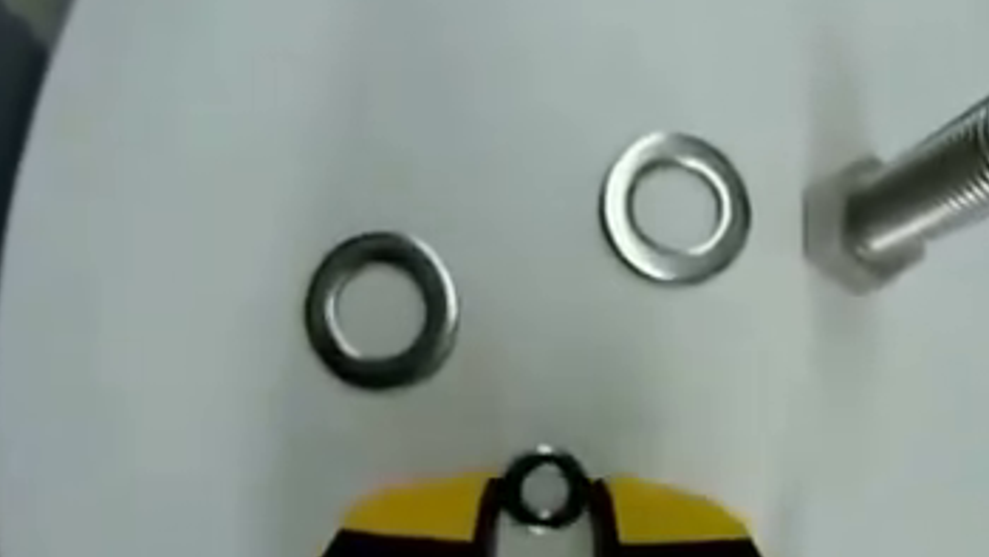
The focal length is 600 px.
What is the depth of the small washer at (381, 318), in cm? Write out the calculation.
Physical span: about 3.5 cm
Endpoints: (381, 233), (381, 388)
Span in the image = 388 - 233 = 155 px
Distance = focal length * physical span / span in the image = 600 * 3.5 / 155 = 13.5 cm
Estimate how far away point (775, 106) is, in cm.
14.3
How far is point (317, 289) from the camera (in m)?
0.132
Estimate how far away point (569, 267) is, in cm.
13.4
